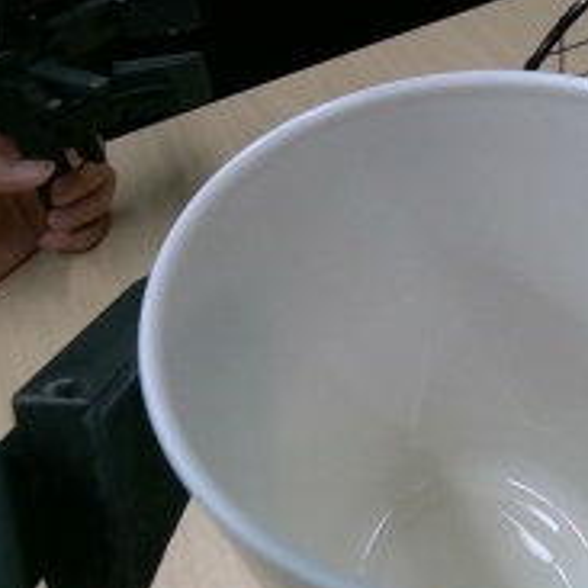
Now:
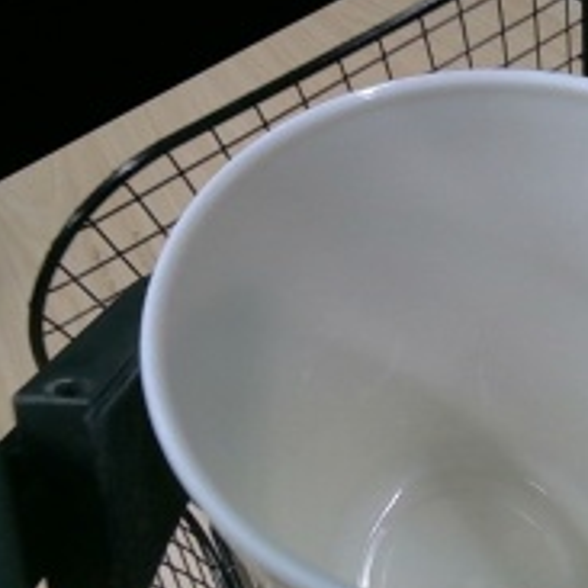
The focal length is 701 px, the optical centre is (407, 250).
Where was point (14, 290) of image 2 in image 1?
hidden
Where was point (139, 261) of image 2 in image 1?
hidden
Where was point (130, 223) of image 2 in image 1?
hidden
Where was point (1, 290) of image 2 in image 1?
hidden
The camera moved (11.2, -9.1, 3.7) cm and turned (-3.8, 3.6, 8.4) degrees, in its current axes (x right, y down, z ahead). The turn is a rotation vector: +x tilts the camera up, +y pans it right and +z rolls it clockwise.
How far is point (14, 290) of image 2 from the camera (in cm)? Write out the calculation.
In image 1: hidden, so can't triangulate
Depth by eye ≈ 39.3 cm
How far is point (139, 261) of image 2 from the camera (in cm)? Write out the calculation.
In image 1: hidden, so can't triangulate
Depth by eye ≈ 38.8 cm
